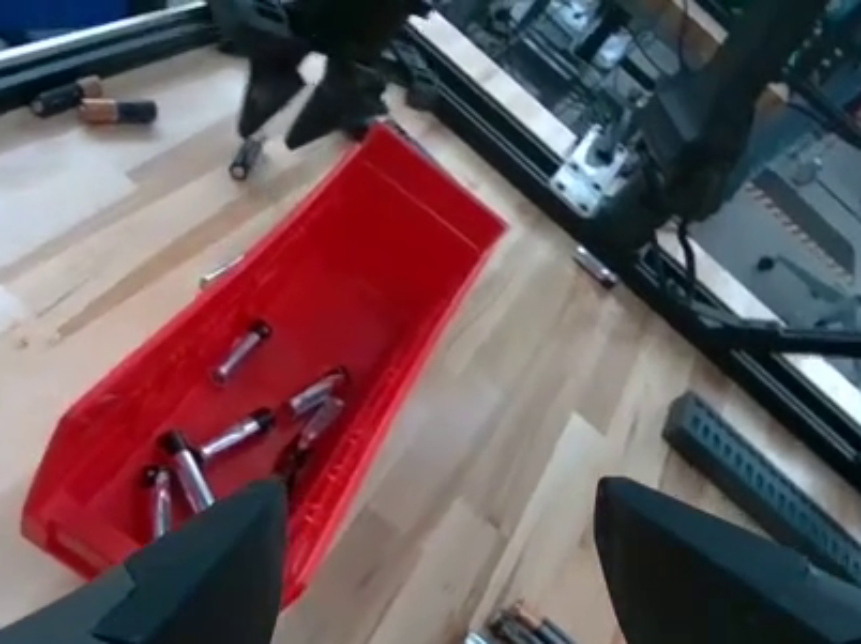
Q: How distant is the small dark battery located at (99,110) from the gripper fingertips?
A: 43.3 cm.
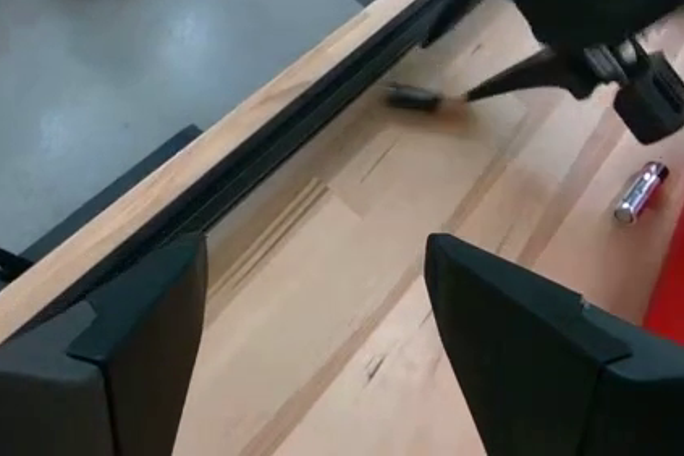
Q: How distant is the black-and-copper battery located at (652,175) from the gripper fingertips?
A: 30.5 cm.
